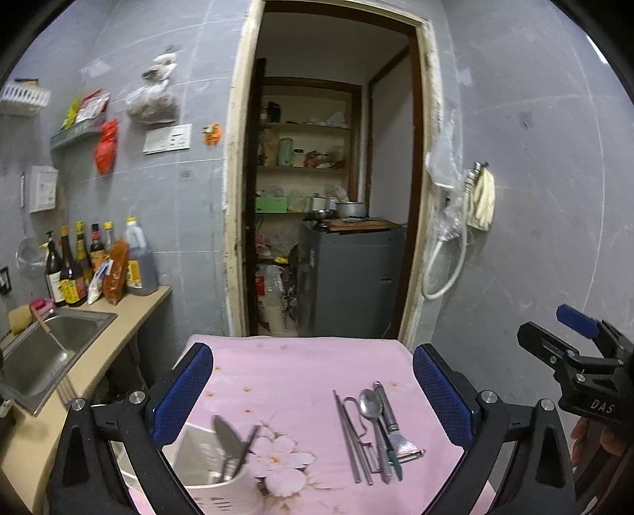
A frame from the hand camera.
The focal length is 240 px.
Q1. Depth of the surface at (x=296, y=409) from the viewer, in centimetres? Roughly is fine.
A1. about 34 centimetres

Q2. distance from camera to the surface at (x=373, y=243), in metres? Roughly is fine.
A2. about 1.21 metres

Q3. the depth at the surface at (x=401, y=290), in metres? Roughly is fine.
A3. about 1.01 metres

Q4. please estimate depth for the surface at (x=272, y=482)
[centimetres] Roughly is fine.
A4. about 22 centimetres

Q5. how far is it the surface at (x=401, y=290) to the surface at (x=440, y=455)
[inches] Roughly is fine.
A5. about 32 inches

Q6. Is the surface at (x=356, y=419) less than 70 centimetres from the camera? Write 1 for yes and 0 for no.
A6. 1

